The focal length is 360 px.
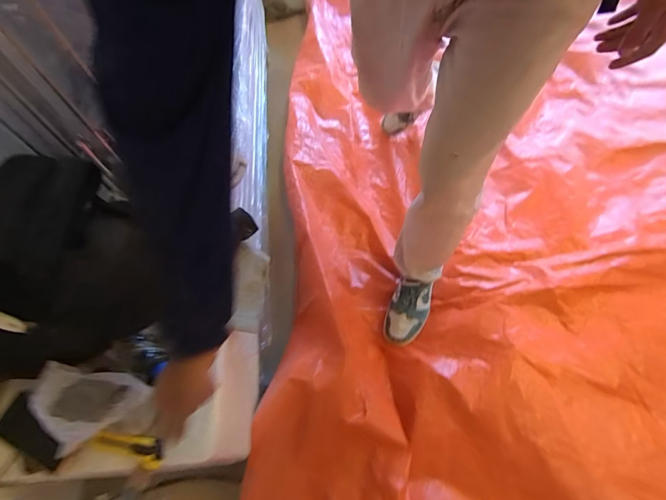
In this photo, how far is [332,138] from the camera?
129.7cm

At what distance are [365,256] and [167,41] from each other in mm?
909

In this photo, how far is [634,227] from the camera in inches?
42.39

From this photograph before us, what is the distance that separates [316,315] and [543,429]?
576 millimetres

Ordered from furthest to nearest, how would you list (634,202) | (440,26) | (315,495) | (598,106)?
(598,106), (634,202), (315,495), (440,26)

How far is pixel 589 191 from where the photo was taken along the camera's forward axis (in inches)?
46.06

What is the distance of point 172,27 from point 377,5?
0.45 metres

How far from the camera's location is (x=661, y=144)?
1.26m

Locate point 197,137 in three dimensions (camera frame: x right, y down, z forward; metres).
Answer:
(-0.105, -0.087, 0.282)

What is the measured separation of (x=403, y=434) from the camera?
866mm

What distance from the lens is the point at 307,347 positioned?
888 millimetres

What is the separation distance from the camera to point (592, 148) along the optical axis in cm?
123.9

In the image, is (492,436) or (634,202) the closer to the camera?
(492,436)

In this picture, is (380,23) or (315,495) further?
(315,495)

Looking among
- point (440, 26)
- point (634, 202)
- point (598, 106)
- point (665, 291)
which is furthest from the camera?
point (598, 106)

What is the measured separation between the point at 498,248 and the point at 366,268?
39.5 centimetres

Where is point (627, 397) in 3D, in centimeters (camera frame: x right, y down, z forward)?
(70.7, 35.4, 87.7)

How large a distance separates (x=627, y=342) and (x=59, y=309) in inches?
48.67

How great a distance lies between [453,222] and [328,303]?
373mm

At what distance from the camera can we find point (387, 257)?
3.754ft

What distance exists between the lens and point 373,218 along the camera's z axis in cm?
116.1

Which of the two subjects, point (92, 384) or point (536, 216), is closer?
point (92, 384)

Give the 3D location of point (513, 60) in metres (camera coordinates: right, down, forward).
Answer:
(0.231, -0.243, 0.468)
